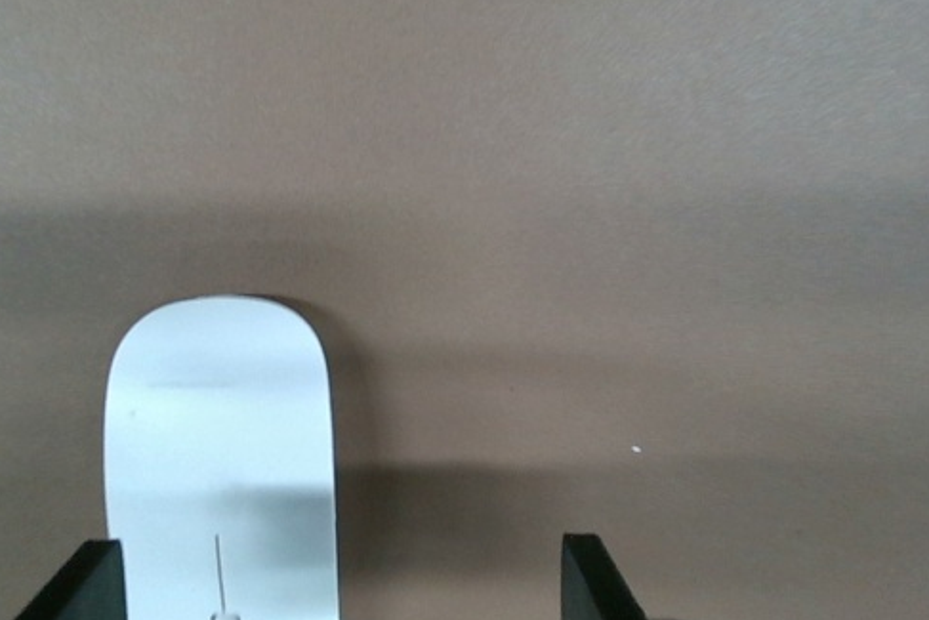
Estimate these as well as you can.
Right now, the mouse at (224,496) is 3.8 cm from the gripper tips.
